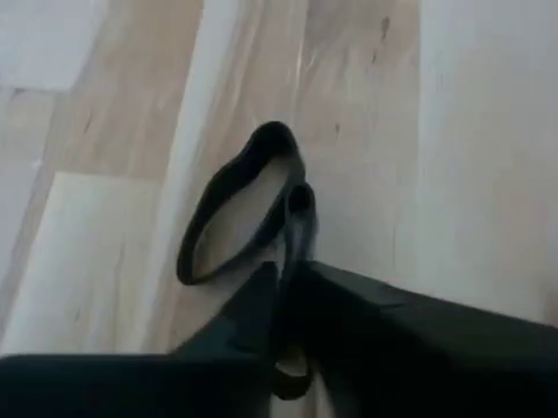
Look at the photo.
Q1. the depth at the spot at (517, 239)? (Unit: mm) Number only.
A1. 121

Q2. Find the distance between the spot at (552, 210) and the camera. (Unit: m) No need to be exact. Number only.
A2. 0.12

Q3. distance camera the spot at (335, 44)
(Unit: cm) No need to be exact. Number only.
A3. 15

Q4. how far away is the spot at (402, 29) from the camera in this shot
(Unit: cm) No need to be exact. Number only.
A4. 15

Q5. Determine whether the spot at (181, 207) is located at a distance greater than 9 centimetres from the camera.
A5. Yes.

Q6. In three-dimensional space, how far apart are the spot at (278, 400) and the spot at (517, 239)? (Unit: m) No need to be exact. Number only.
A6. 0.09

